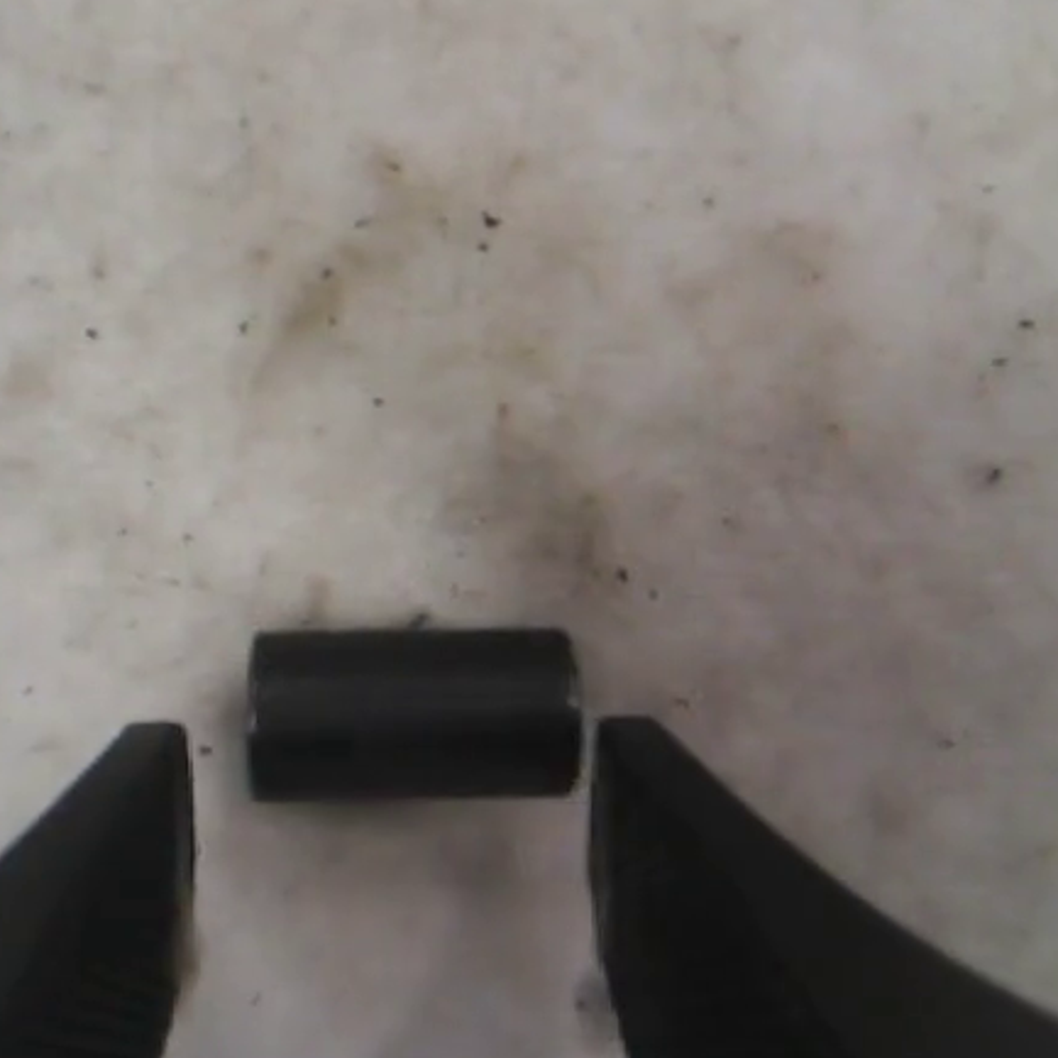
The width across the black sleeve works out to 17 mm.
In the real world, the longest dimension of the black sleeve is about 34 mm.
The camera sees the black sleeve at a depth of 122 mm.
